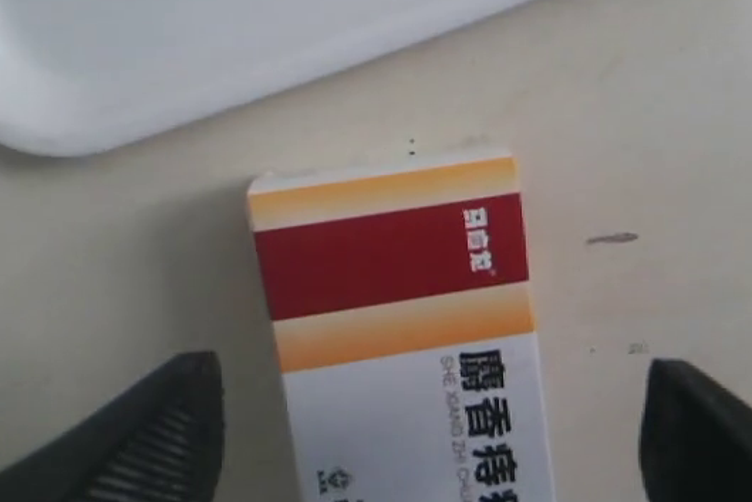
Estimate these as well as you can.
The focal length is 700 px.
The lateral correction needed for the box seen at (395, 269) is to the left.
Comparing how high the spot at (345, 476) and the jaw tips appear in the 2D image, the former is lower.
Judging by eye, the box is 15.1 centimetres from the camera.
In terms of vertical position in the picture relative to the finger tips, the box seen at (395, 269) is further up.
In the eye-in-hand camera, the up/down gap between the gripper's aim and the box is 0.9 centimetres up.
